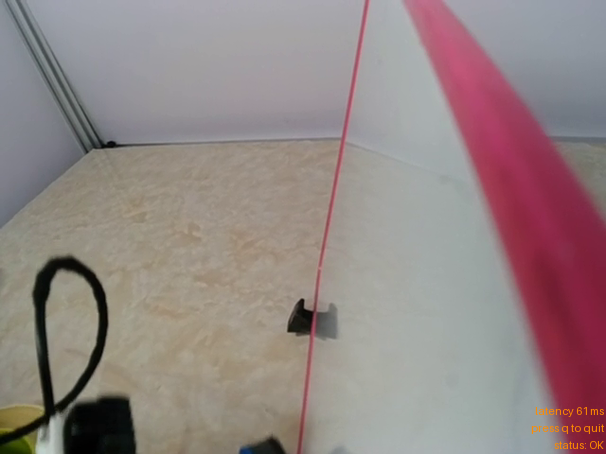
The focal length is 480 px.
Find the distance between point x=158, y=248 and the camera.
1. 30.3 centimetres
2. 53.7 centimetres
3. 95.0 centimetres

2.

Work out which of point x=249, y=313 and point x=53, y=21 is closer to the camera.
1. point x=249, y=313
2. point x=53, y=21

1.

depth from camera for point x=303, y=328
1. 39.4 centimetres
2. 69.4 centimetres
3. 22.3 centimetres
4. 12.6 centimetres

1.

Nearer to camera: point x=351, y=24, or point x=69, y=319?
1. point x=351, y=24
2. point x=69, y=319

2.

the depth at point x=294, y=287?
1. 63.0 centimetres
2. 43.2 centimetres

2.

